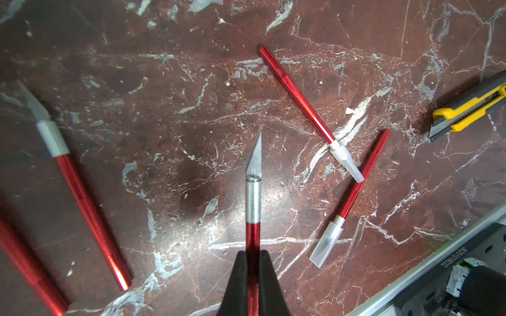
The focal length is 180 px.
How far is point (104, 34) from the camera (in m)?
0.11
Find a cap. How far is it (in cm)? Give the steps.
Position in the image: (340, 152)
Edges: (332, 142), (363, 181)
Apparent span = √((363 − 332)² + (181 − 142)²) = 50 px
True span ≈ 4.7 cm
Depth = focal length × true span ÷ apparent span = 180 × 4.7 ÷ 50 = 16.9 cm
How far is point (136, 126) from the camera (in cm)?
12.3
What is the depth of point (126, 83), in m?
0.12
